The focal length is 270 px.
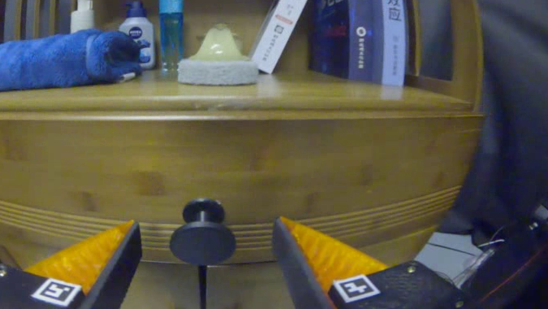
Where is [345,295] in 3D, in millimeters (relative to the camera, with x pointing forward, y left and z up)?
(76, -27, -55)

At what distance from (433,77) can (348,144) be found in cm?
22.2

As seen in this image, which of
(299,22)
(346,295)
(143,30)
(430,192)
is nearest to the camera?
(346,295)

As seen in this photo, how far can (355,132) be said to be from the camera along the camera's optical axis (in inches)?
7.33

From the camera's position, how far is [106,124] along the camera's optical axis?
138 mm

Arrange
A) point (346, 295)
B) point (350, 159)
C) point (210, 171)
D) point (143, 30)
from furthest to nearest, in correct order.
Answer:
point (143, 30) → point (350, 159) → point (210, 171) → point (346, 295)

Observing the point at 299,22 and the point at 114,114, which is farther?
the point at 299,22

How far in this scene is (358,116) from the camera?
0.183 m

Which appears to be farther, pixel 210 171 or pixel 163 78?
pixel 163 78

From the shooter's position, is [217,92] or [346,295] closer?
[346,295]

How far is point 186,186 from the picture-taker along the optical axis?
168 mm

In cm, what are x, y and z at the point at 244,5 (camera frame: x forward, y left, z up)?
(43.1, 4.1, 32.3)

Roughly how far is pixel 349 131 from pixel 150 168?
138 mm

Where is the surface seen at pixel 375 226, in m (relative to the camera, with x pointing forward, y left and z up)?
(0.226, -0.096, -0.077)

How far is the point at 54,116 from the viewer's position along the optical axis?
12.8cm

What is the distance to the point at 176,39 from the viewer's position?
366 millimetres

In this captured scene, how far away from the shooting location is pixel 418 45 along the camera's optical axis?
0.282 meters

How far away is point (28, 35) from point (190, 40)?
295 mm

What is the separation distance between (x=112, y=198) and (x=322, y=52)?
38.9 centimetres

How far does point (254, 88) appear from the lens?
0.204m

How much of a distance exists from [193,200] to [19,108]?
15.2 centimetres

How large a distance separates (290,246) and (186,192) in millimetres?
83

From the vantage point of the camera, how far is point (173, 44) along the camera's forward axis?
368mm
